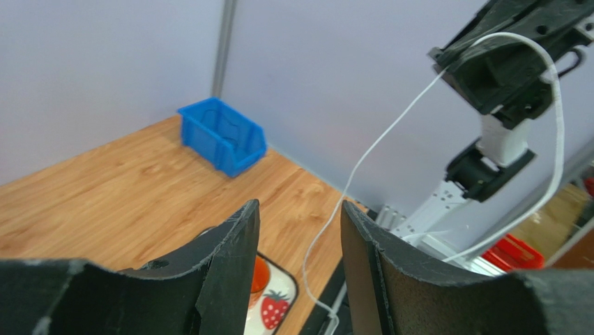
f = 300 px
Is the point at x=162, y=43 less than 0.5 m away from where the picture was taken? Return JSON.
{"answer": false}
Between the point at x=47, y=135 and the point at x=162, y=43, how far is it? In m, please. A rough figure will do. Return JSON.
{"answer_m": 0.36}
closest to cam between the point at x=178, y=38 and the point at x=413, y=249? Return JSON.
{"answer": "point at x=413, y=249"}
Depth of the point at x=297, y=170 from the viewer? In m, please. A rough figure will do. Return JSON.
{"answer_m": 1.01}
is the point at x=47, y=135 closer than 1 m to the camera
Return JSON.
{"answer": true}
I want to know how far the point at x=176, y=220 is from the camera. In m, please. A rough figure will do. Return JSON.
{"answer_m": 0.73}
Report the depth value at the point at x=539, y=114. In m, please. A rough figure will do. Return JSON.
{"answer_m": 0.35}
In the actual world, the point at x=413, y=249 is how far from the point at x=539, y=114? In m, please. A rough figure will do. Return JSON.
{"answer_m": 0.37}
